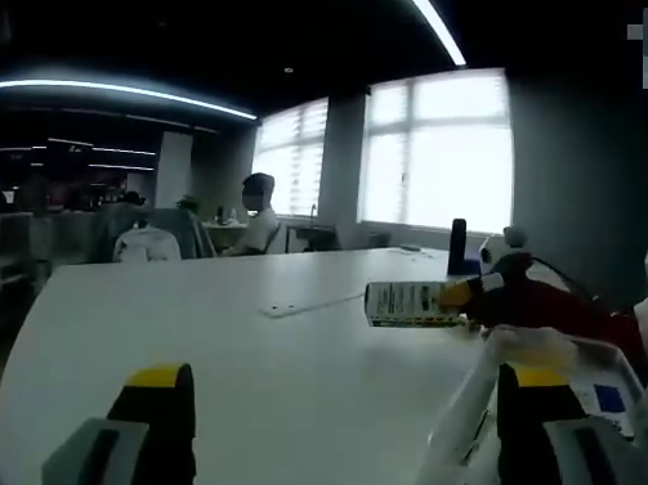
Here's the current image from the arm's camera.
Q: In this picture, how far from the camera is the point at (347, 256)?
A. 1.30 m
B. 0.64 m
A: A
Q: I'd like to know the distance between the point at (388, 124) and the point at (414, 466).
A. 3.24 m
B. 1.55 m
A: A
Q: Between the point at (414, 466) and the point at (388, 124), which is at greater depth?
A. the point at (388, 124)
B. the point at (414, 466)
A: A
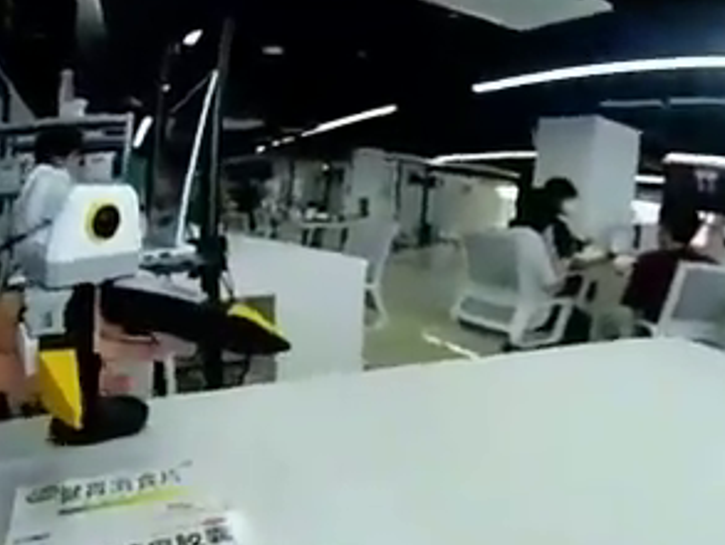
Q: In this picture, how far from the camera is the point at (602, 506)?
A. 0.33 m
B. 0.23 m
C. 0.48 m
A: A
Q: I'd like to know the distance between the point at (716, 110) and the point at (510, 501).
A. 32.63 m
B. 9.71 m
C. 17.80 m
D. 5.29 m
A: D
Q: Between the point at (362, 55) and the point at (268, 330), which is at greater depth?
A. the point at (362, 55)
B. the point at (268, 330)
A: A
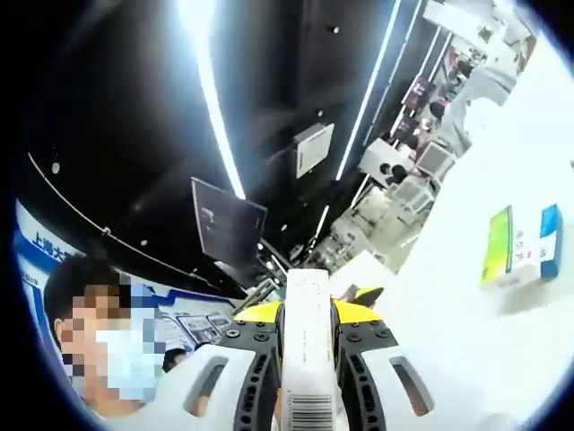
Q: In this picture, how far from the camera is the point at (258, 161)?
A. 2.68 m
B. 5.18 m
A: A
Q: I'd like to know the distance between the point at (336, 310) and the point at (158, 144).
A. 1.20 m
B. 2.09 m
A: B
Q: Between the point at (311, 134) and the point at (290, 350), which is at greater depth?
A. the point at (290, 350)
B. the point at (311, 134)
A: B
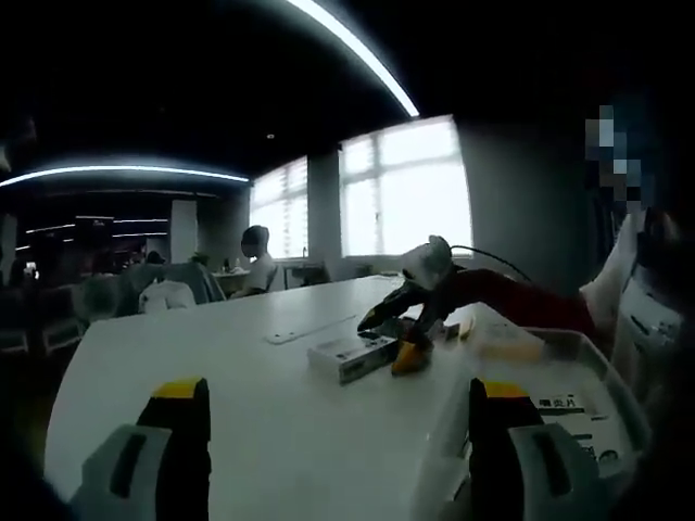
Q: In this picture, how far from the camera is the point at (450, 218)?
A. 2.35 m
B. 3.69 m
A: A
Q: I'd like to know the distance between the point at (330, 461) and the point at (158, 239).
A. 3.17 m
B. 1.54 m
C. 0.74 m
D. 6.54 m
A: D
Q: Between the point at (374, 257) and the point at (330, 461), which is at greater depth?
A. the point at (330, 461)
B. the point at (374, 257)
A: B
